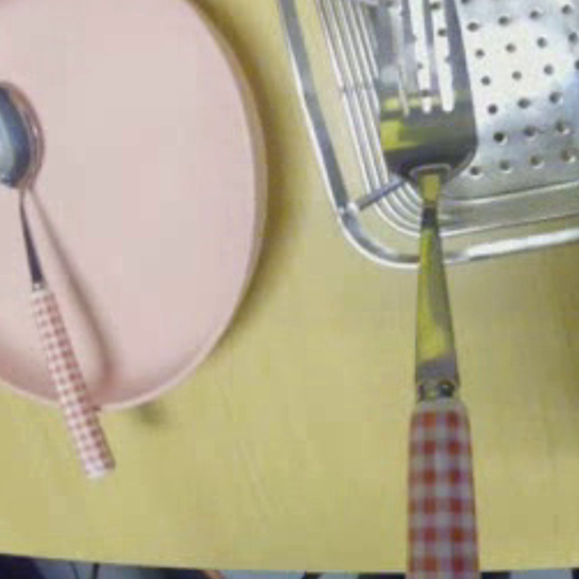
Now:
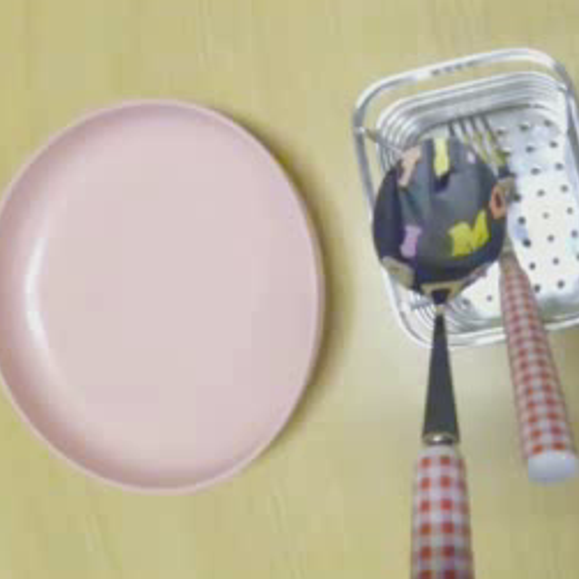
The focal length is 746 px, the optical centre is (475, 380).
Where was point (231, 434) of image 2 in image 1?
[172, 340]
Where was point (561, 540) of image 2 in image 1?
[561, 462]
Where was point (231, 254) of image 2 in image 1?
[159, 127]
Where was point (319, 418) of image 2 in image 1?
[272, 309]
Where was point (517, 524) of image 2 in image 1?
[512, 449]
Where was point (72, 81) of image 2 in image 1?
out of view
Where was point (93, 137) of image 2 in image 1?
out of view
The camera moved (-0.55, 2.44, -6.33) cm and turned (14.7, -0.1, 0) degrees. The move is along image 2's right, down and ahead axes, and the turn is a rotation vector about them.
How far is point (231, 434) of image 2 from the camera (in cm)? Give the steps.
Match in image 1: (172, 340)
Lens distortion: too large to triangulate
Depth by eye ≈ 34.6 cm
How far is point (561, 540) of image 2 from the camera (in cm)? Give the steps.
Match in image 1: (561, 462)
Lens distortion: too large to triangulate
Depth by eye ≈ 34.1 cm
